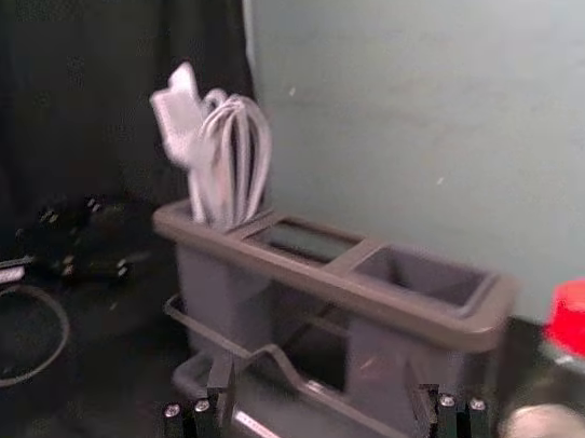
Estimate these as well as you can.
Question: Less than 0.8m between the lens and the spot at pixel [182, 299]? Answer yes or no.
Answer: Yes.

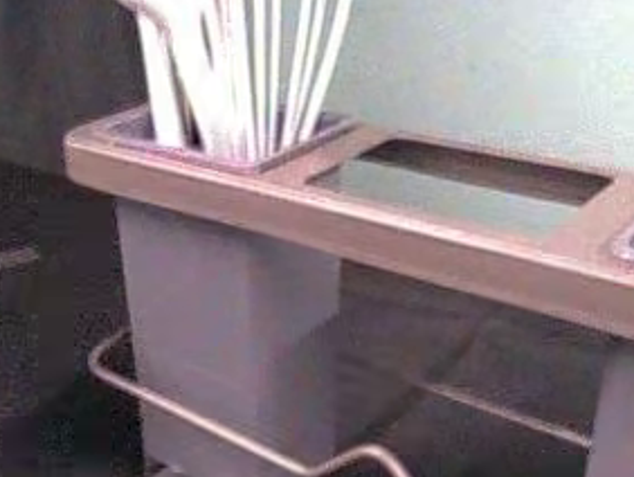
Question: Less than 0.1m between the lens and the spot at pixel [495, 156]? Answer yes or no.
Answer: No.

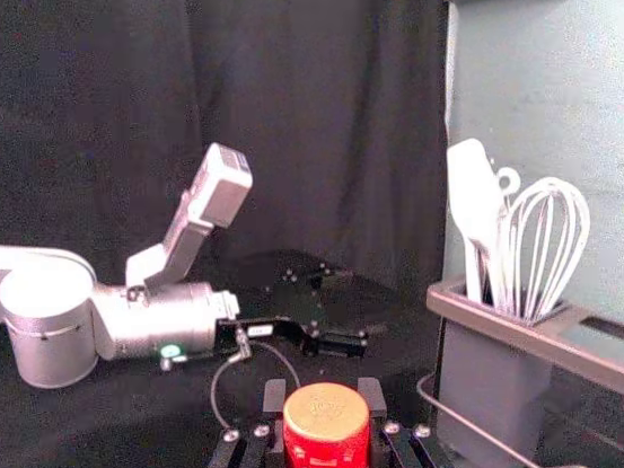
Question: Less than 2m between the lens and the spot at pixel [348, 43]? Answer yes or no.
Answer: Yes.

